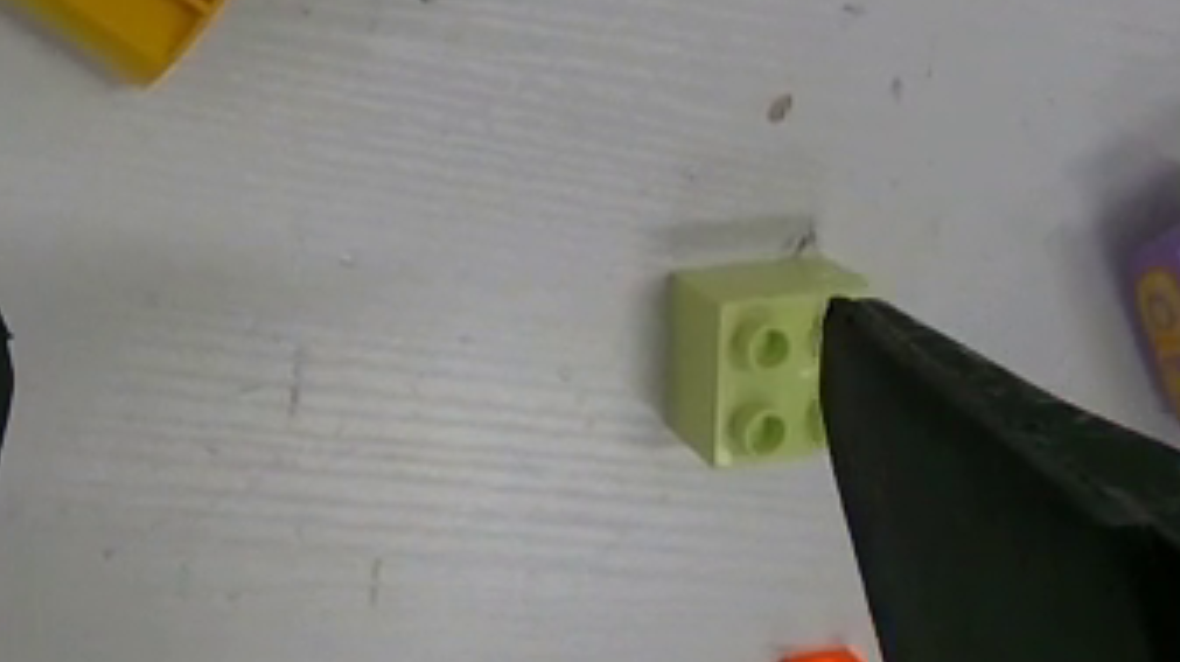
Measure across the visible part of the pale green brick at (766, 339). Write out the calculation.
Actual size ≈ 3.6 cm
Edges: (763, 461), (769, 262)
Apparent size = √((769 - 763)² + (461 - 262)²) = 199 px
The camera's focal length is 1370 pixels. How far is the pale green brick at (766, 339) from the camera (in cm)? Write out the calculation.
Distance from the camera = focal length × actual size / apparent size = 1370 × 3.6 / 199 = 24.8 cm
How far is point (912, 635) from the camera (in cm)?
12.1
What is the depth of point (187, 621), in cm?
24.0
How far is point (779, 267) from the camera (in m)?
0.25
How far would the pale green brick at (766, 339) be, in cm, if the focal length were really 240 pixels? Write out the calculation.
Distance from the camera = focal length × actual size / apparent size = 240 × 3.6 / 199 = 4.3 cm
